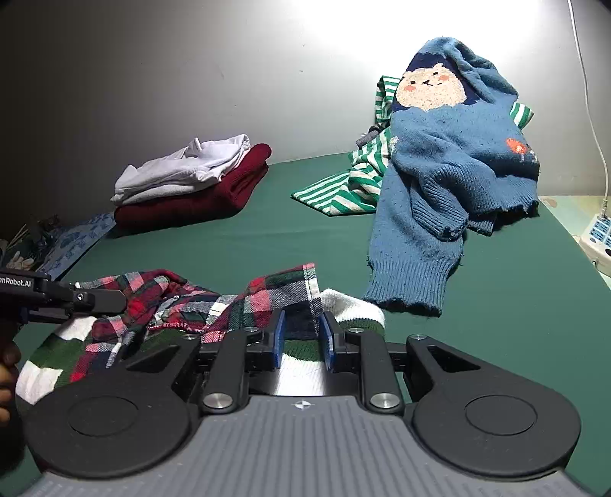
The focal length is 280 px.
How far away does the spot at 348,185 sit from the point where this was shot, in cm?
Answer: 37.4 centimetres
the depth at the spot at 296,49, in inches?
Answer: 17.7 inches
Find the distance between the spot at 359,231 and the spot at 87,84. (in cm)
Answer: 80.2 centimetres
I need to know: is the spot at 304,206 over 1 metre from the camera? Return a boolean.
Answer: False
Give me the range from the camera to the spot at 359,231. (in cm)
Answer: 31.1 centimetres
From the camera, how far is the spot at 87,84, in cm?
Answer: 50.4 centimetres
